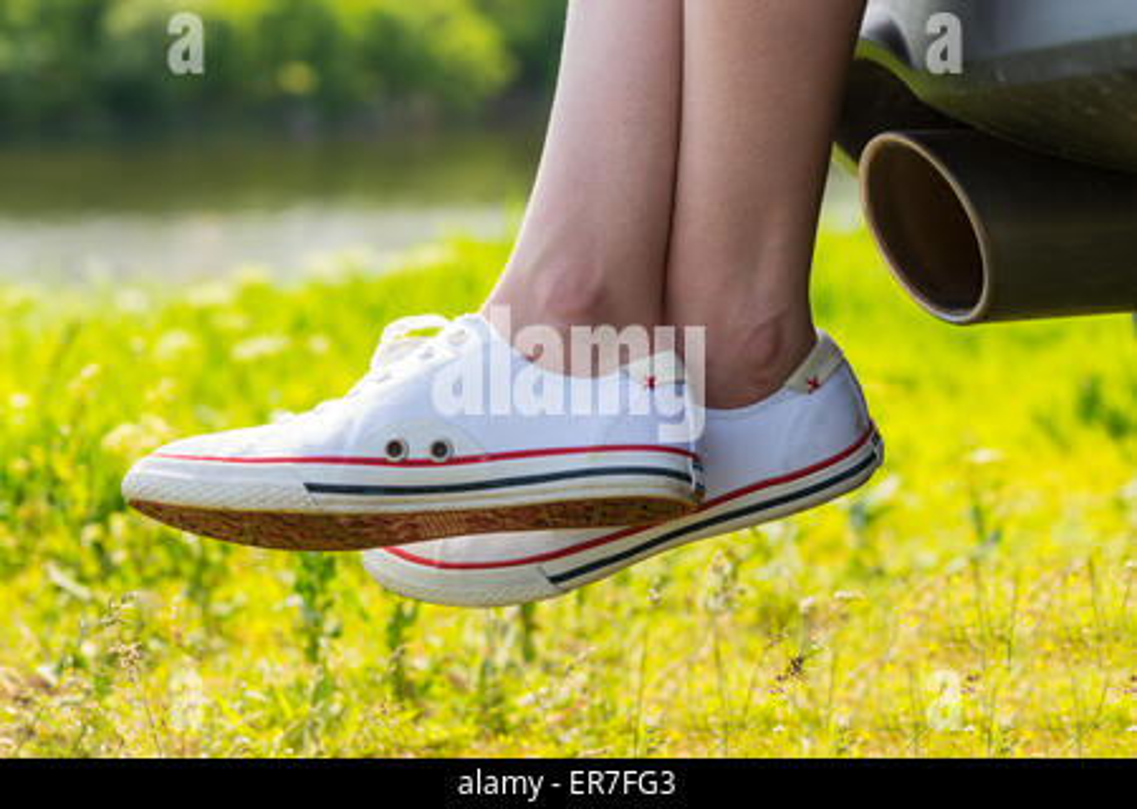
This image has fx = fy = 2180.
[request] So how far away from us is the exhaust pipe opening at (923, 228) in this picture?
[1] 40.9 inches
[2] 14.2 inches
[3] 8.4 inches
[4] 24.1 inches
[reply] [1] 40.9 inches
[request] distance from camera to the white sneaker at (440, 453)?
[1] 25.3 inches
[2] 74.4 inches
[3] 51.9 inches
[4] 36.2 inches
[reply] [4] 36.2 inches
[request] What's farther from the viewpoint: the spot at pixel (367, 438) or the spot at pixel (784, 577)?
[1] the spot at pixel (367, 438)
[2] the spot at pixel (784, 577)
[reply] [2] the spot at pixel (784, 577)
[request] Find the real distance, not the image one, between the white sneaker at (440, 453) and the exhaust pipe opening at (923, 228).
[1] 1.0 inches
[2] 4.9 inches
[3] 2.2 inches
[4] 10.8 inches
[reply] [4] 10.8 inches
